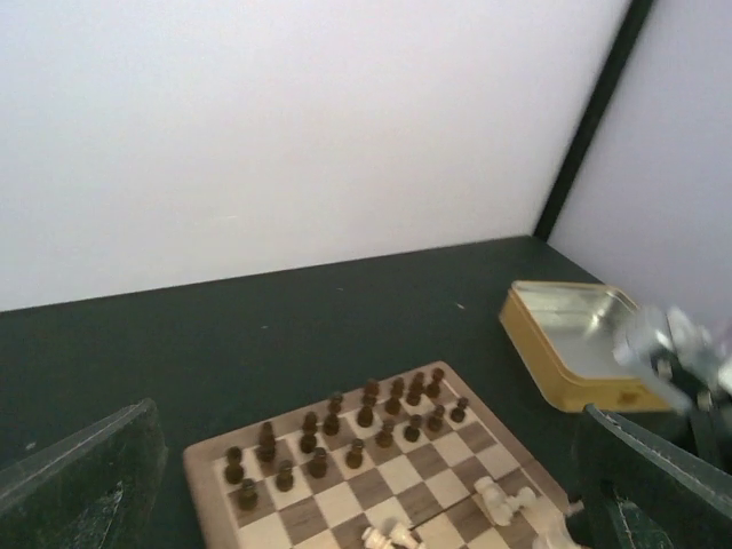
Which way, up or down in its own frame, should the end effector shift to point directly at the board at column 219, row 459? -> Down
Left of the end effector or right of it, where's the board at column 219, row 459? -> left
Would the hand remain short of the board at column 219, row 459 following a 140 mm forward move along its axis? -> Yes
